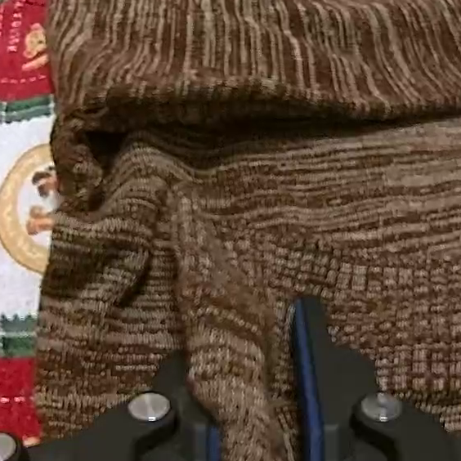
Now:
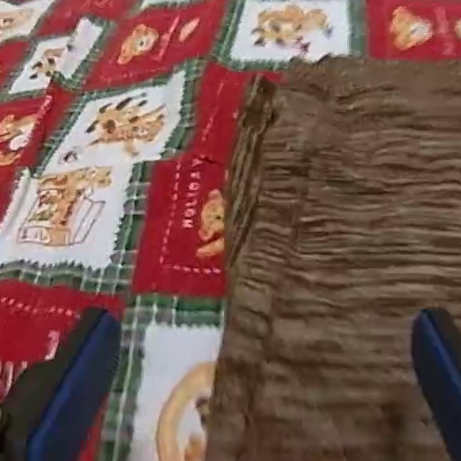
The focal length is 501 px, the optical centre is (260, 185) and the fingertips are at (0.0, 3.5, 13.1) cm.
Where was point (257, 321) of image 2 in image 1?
[88, 78]
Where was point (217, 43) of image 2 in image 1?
out of view
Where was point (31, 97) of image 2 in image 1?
out of view
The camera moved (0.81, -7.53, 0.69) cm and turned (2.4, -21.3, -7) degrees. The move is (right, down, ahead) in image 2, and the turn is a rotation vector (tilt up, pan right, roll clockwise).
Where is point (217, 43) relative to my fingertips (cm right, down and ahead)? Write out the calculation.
In image 1: out of view, so can't triangulate
Estimated depth: about 31.3 cm
Right of the camera: about -2.8 cm
Down from the camera: about -9.1 cm
Offset = (right, down, depth) - fingertips = (-2.8, -9.1, 31.3) - (0.0, 3.5, 13.1) = (-2.8, -12.6, 18.2) cm
Between the fingers? no
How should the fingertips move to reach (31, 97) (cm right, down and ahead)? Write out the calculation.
In image 1: out of view, so can't triangulate
Estimated depth: about 32.0 cm
Right of the camera: about -16.0 cm
Down from the camera: about -6.1 cm
Offset = (right, down, depth) - fingertips = (-16.0, -6.1, 32.0) - (0.0, 3.5, 13.1) = (-16.0, -9.6, 18.9) cm
Between the fingers? no
